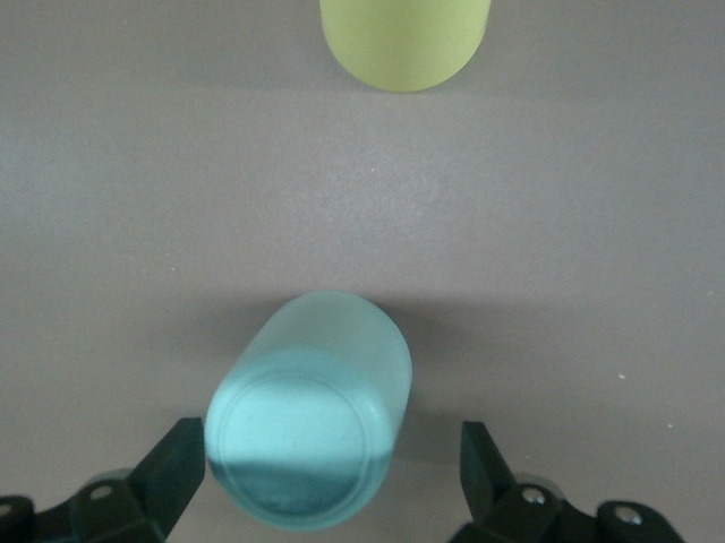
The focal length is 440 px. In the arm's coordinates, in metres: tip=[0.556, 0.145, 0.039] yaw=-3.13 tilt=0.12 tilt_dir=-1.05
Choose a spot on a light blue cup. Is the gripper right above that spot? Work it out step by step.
Light blue cup: at (306, 413)
Where the gripper would land: (336, 432)
Error right in the image: about -0.003 m
Error up in the image: about 0.022 m
Image right, in the arm's axes = (cos(yaw), sin(yaw)) = (cos(-3.13), sin(-3.13)) = (-1.000, -0.012)
Image up, in the arm's axes = (-sin(yaw), cos(yaw)) = (0.012, -1.000)
Move = error right * image right + error up * image up = -0.003 * (-1.000, -0.012) + 0.022 * (0.012, -1.000) = (0.003, -0.022) m
Target = tip + move = (0.556, 0.145) + (0.003, -0.022) = (0.559, 0.123) m
Distance to move = sqrt(0.003^2 + (-0.022)^2) = 0.022 m
Lined up (within 0.02 m)? 0.022 >= 0.02, so no
